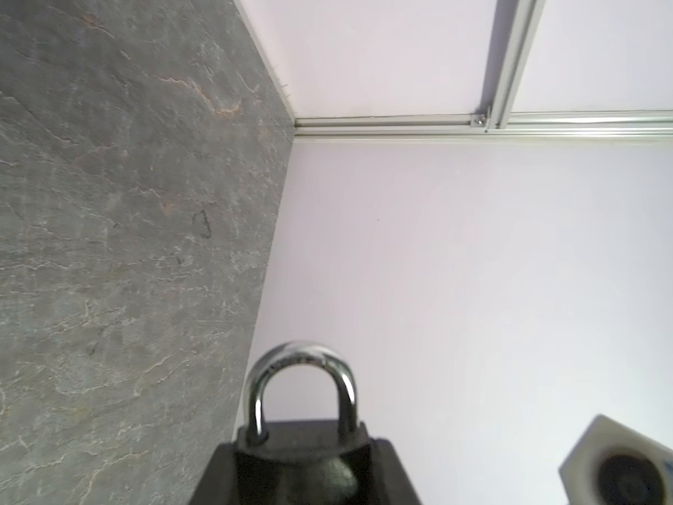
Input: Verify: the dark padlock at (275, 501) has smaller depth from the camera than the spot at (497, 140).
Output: yes
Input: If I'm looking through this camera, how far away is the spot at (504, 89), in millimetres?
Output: 632 millimetres
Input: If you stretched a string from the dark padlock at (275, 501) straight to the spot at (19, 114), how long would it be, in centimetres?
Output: 31.7 centimetres
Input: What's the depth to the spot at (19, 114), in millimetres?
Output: 253 millimetres
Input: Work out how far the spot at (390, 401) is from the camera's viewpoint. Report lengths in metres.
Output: 0.666 metres
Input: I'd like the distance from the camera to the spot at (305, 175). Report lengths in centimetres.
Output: 78.9 centimetres
